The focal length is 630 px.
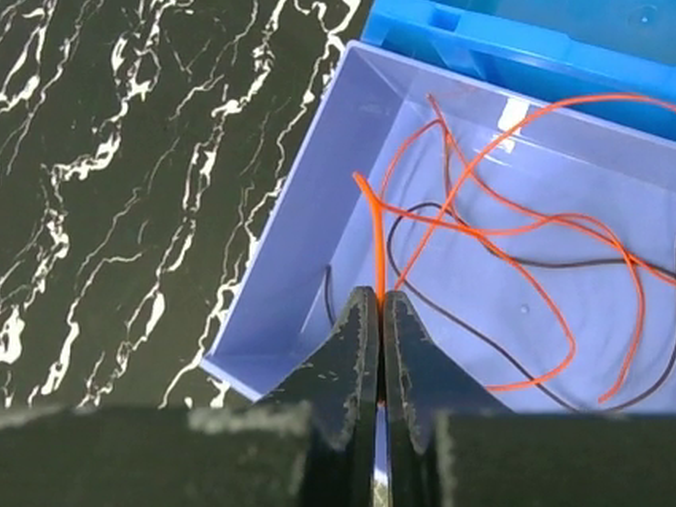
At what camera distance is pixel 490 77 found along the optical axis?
0.831ft

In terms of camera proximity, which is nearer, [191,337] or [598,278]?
[598,278]

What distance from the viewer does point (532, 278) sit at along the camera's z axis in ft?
0.986

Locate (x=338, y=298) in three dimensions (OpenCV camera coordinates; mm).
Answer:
(1, 24, 346)

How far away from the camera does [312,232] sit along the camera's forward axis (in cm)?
32.3

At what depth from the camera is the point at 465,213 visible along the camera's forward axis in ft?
1.050

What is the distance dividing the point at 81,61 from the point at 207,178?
16.1 centimetres

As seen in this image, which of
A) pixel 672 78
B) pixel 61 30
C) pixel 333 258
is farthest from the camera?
pixel 61 30

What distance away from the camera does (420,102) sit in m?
0.334

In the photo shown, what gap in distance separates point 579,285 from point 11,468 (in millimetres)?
288

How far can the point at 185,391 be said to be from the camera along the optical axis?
0.389 m

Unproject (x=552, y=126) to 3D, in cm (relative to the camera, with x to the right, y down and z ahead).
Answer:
(9.4, -5.6, 26.3)

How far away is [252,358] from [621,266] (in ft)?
0.607

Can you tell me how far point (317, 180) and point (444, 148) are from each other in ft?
0.239

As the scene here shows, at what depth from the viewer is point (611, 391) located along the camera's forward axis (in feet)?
0.911

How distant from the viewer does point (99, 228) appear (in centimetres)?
44.0

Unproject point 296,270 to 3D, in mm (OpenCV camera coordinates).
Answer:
(-21, 9, 326)

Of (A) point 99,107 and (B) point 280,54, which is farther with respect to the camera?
(A) point 99,107

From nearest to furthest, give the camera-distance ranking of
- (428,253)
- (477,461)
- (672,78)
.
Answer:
(477,461), (672,78), (428,253)

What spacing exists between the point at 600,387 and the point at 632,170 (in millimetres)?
101

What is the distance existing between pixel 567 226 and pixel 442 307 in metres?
0.074

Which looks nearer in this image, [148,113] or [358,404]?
[358,404]

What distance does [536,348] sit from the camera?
295mm
